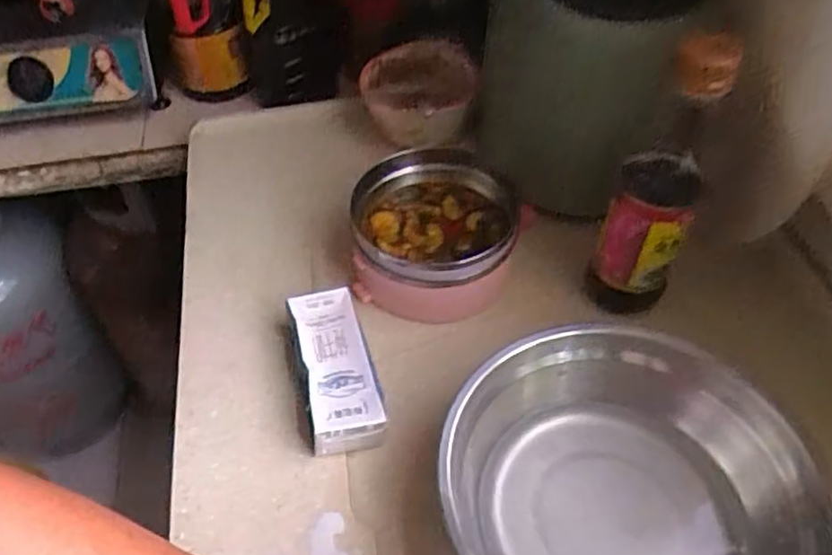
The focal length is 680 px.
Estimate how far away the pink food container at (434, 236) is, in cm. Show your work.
Endpoints: (434, 146), (434, 324)
Physical size ~ 15.7 cm
Apparent size = 324 - 146 = 178 px
Depth = focal length * physical size / apparent size = 680 * 15.7 / 178 = 60.0 cm
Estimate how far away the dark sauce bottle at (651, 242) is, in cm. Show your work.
Endpoints: (670, 153), (616, 313)
Physical size ~ 13.1 cm
Apparent size = sqrt((670 - 616)**2 + (313 - 153)**2) = 169 px
Depth = focal length * physical size / apparent size = 680 * 13.1 / 169 = 52.7 cm
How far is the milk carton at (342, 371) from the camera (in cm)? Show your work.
Endpoints: (320, 291), (355, 451)
Physical size ~ 13.0 cm
Apparent size = sqrt((355 - 320)**2 + (451 - 291)**2) = 164 px
Depth = focal length * physical size / apparent size = 680 * 13.0 / 164 = 53.9 cm
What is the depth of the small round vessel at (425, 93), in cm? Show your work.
Endpoints: (358, 88), (478, 88)
Physical size ~ 12.1 cm
Apparent size = 478 - 358 = 120 px
Depth = focal length * physical size / apparent size = 680 * 12.1 / 120 = 68.6 cm
